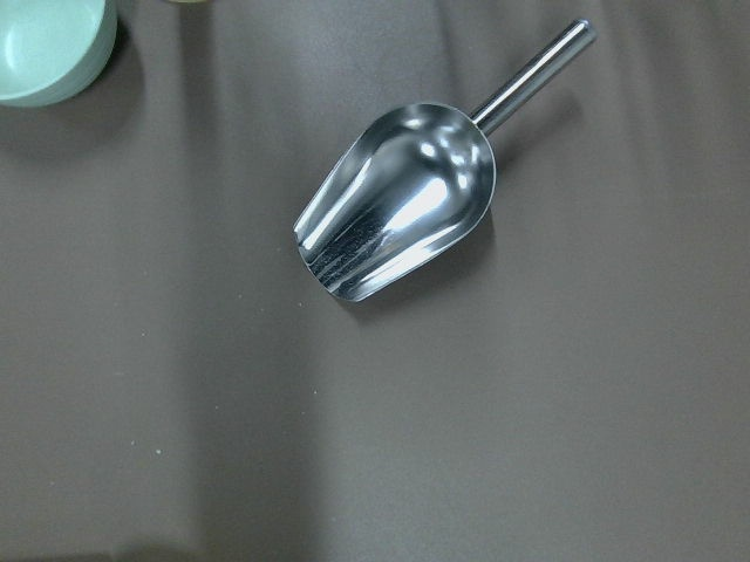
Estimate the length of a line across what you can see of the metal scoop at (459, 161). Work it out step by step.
Physical size: about 8.1 cm
Edges: (420, 103), (489, 207)
Size in the image = sqrt((489 - 420)^2 + (207 - 103)^2) = 125 px
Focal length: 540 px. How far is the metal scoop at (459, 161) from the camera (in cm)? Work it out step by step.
Depth = focal length * physical size / size in the image = 540 * 8.1 / 125 = 35.0 cm
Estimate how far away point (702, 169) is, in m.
0.380
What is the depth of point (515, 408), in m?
0.371
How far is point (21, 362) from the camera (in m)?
0.389
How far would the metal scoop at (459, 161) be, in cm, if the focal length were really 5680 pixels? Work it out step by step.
Depth = focal length * physical size / size in the image = 5680 * 8.1 / 125 = 368.1 cm
